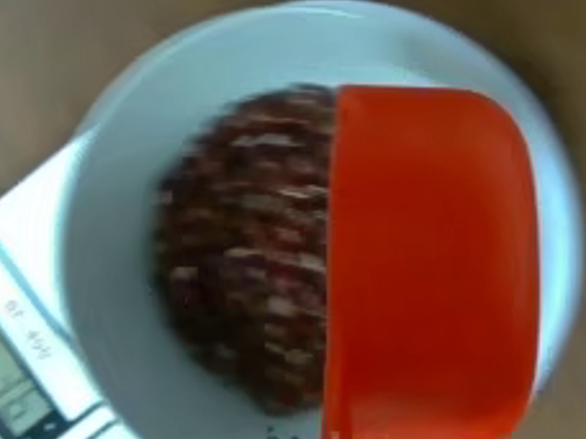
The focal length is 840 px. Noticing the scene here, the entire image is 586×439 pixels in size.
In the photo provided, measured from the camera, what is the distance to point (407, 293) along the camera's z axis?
0.346 ft

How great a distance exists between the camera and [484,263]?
10.7 centimetres

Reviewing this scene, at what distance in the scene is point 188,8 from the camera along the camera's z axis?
0.289m

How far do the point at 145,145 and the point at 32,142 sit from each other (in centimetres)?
8.9

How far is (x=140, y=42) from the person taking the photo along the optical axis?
292 millimetres

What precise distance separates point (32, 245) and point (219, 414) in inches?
3.59

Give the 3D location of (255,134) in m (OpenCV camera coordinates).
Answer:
(-0.010, -0.024, 0.235)

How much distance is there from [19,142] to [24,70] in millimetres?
25

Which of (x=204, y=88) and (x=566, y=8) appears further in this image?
(x=566, y=8)

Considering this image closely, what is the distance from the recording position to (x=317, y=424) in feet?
0.756

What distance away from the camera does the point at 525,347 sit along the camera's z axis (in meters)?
0.107

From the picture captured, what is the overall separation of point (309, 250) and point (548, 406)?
105 mm

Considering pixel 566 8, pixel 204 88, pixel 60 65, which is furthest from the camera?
pixel 60 65

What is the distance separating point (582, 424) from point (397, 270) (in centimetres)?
19.6

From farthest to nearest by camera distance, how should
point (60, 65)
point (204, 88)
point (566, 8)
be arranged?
point (60, 65), point (566, 8), point (204, 88)

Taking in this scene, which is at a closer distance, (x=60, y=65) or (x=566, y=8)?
(x=566, y=8)

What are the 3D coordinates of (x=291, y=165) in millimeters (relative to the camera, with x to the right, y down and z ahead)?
(0, -15, 233)

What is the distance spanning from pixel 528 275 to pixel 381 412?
26 mm

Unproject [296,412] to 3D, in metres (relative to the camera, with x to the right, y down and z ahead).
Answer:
(0.001, 0.054, 0.236)

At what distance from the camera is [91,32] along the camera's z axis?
0.294 metres

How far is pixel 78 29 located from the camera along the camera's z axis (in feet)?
0.968

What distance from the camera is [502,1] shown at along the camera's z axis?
0.274 meters
